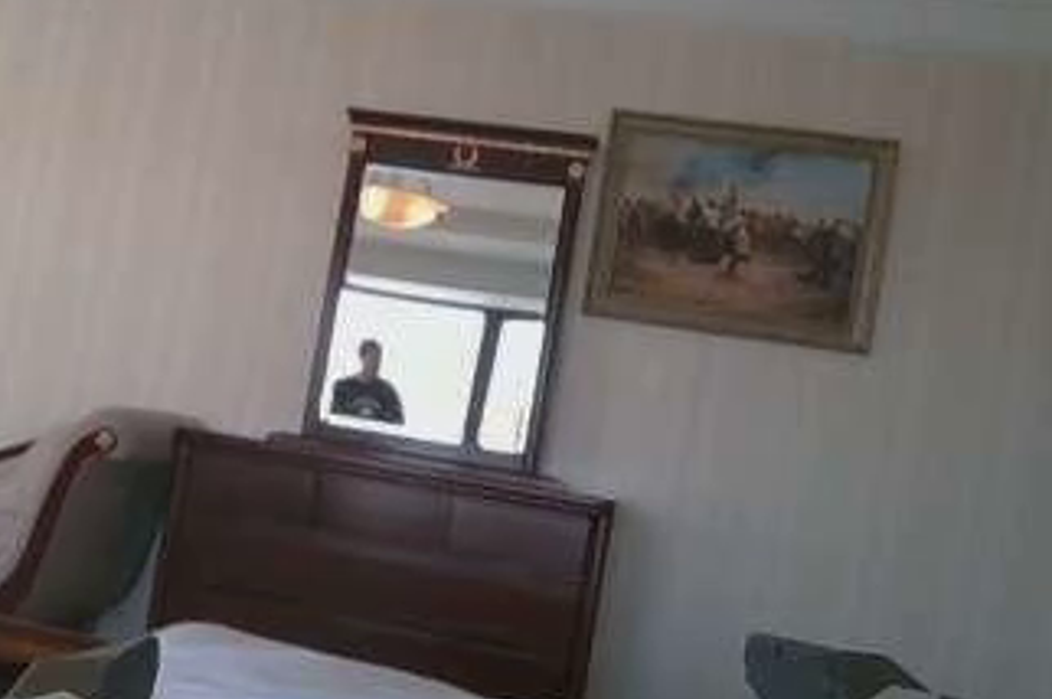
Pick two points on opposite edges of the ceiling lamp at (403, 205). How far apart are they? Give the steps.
Physical size ≈ 25.9 cm
Edge pixels: (361, 205), (449, 205)
Size in pixels = 449 − 361 = 88 px
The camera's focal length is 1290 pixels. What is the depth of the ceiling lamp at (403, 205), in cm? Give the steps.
Depth = focal length × physical size / size in pixels = 1290 × 25.9 / 88 = 379.7 cm
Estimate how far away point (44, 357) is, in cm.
396.6
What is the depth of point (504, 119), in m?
3.762
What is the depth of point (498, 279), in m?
3.693
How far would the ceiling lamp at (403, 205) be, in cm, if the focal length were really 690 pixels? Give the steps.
Depth = focal length × physical size / size in pixels = 690 × 25.9 / 88 = 203.1 cm
